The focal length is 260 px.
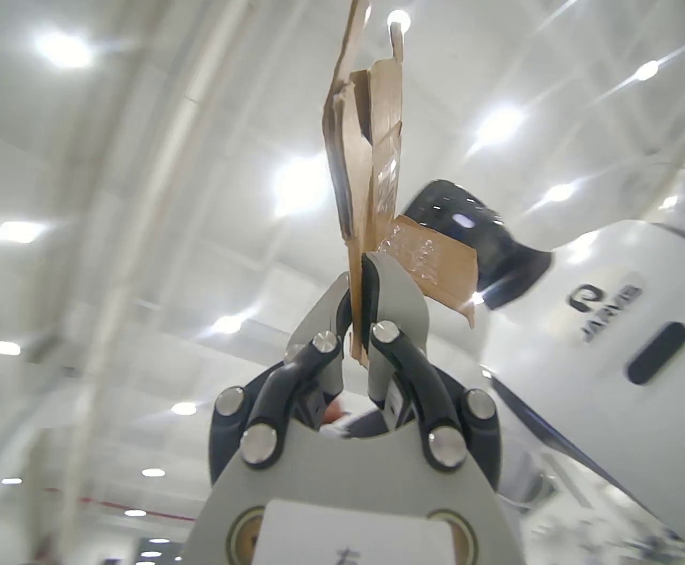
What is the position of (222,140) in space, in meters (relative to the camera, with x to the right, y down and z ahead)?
(-1.794, -1.787, 3.499)

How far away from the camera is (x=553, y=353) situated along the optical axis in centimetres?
27.7

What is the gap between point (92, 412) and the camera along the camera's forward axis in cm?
410.7

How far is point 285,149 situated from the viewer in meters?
3.660

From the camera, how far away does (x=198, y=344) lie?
4.444 metres

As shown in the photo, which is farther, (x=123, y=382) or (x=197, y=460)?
(x=197, y=460)

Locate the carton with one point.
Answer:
(365, 161)

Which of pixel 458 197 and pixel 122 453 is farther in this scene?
pixel 122 453

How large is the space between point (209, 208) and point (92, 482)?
6.013 metres

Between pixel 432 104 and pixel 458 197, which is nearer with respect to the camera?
pixel 458 197

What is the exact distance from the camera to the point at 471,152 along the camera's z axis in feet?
14.067

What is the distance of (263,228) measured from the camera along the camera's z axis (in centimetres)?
398.2

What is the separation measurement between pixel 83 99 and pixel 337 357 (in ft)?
16.604

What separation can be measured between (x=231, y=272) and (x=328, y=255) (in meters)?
1.609

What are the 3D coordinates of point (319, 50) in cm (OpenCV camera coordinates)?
(-42.5, -286.2, 326.8)

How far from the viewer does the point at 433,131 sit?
13.357ft

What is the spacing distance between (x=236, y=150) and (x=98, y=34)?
2105 mm

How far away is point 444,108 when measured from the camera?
395.1 centimetres
